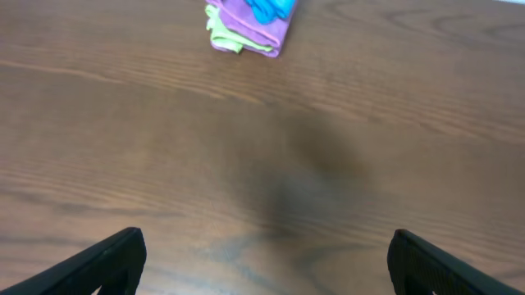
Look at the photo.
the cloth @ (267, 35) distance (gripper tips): 36.5 cm
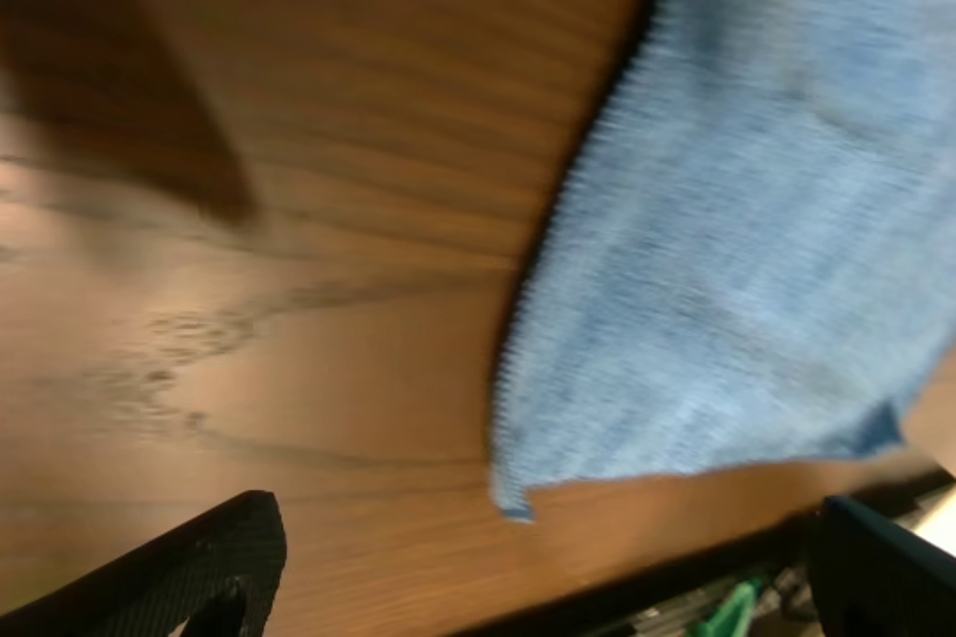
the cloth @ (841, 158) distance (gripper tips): 16.0 cm
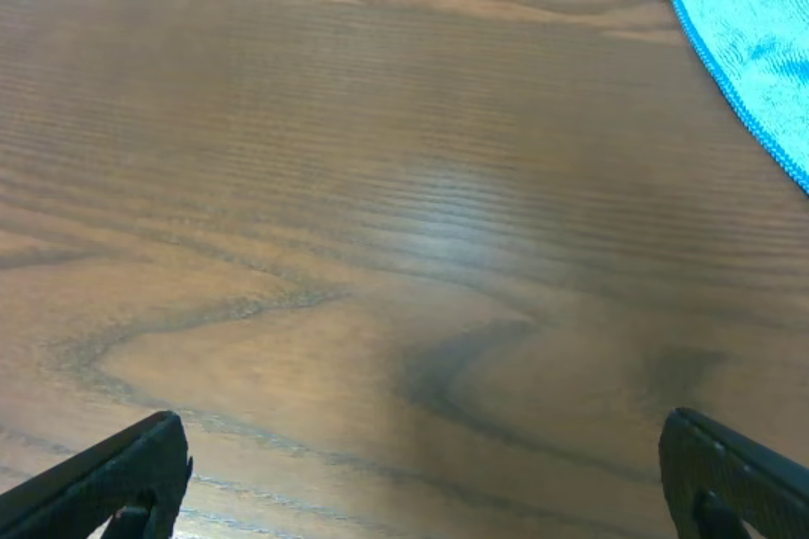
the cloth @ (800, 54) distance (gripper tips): 30.3 cm
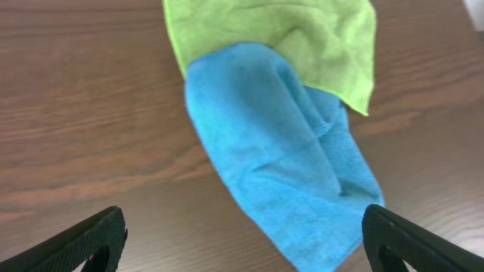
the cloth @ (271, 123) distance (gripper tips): 19.3 cm
